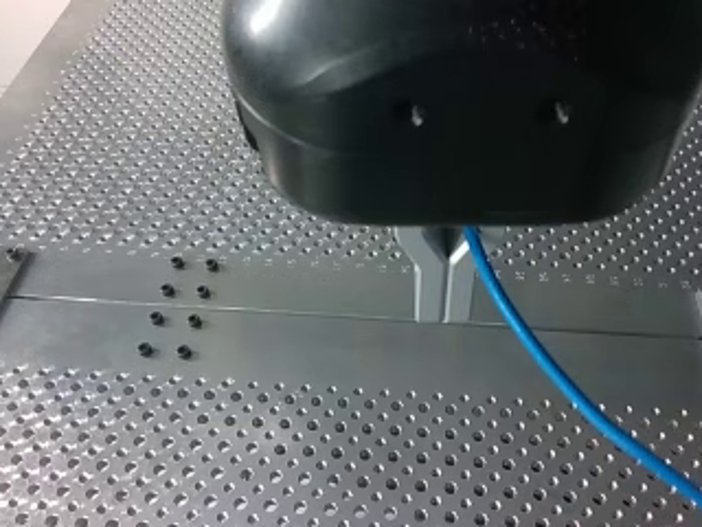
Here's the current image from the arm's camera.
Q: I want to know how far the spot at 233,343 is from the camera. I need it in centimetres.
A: 53.1
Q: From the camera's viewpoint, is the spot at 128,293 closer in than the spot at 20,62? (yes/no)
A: Yes
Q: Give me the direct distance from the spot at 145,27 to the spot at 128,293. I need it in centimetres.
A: 42.3
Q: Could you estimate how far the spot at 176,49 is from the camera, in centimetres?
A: 81.2
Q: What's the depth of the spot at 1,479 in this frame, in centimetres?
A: 46.5
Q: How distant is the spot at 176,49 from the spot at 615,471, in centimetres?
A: 66.2
